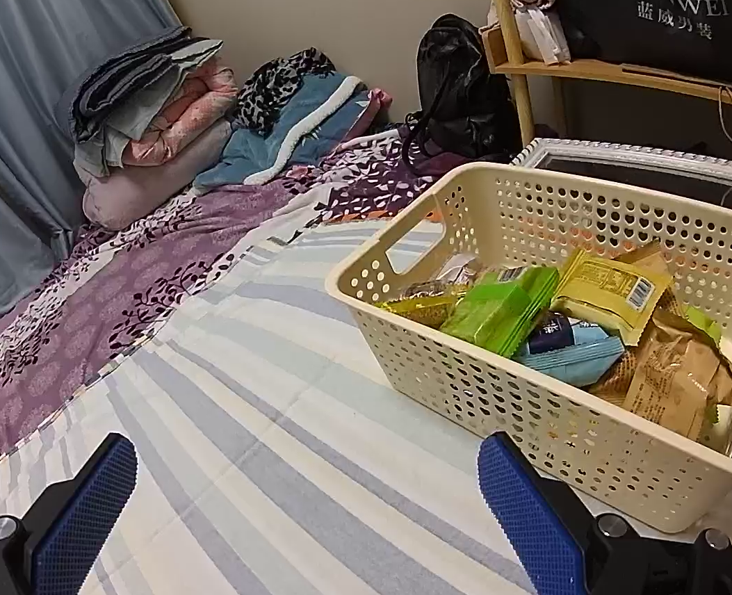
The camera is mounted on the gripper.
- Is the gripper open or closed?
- Open
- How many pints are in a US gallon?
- There are 8 pints in a US gallon.
- Distance of the surface at (462, 338) from the lens?
- 9.1 inches
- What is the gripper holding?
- Nothing
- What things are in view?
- Bed, basket of packets, folded bedding, black backpack, curtain, wooden shelf
- Give the 3D distance separating the striped bed @ (239, 488) and the surface at (639, 297).
- 11.9 inches
- Along the viewing direction, how far away is the striped bed @ (239, 488)?
- 11.5 inches
